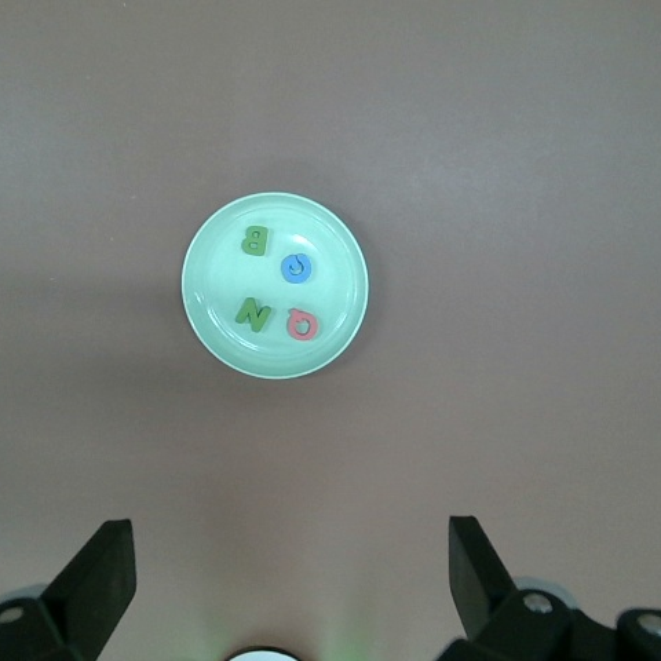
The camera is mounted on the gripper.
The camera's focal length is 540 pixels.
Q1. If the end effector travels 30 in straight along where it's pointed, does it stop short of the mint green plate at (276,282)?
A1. No.

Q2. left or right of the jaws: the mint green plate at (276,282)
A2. Left.

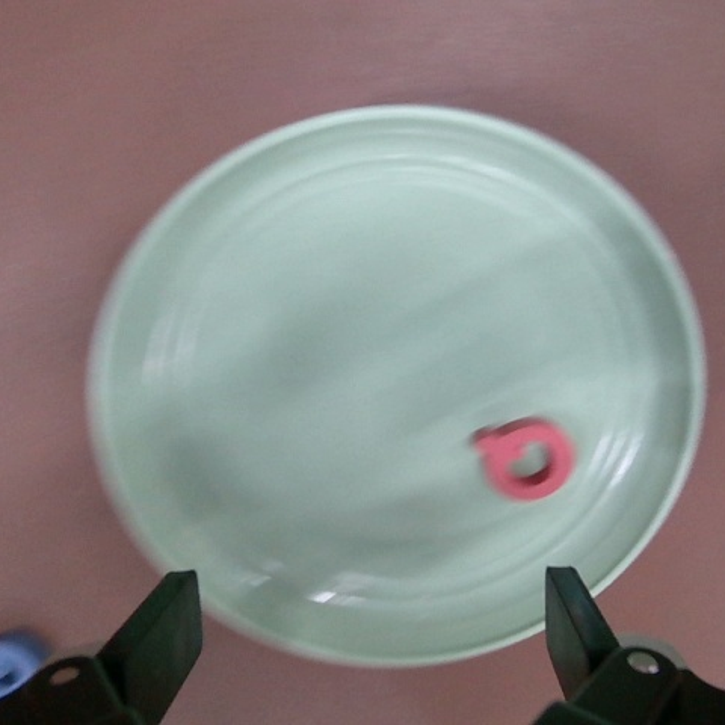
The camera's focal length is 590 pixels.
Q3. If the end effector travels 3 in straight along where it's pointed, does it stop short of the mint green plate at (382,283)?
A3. No.

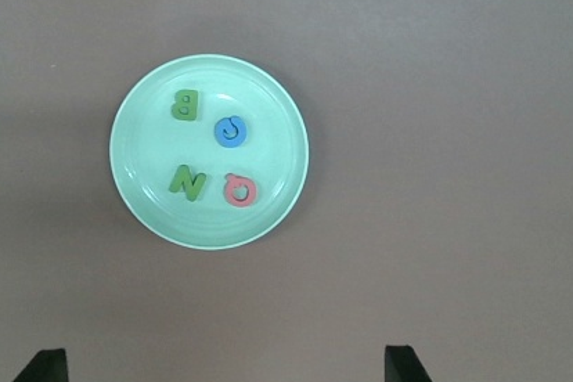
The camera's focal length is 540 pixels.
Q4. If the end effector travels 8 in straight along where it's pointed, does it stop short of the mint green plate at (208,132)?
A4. Yes.

